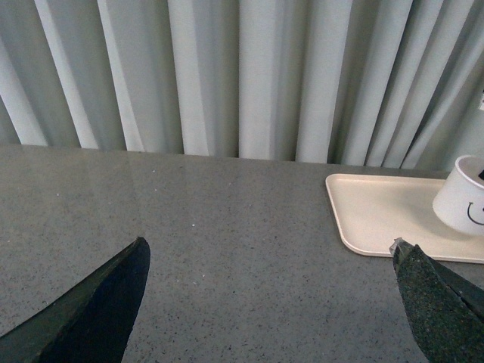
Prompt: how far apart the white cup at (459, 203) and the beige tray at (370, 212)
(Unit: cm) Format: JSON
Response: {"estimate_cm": 14.0}

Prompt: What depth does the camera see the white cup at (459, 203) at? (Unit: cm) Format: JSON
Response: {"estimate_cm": 39.3}

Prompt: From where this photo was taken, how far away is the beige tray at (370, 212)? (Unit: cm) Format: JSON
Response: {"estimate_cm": 51.6}

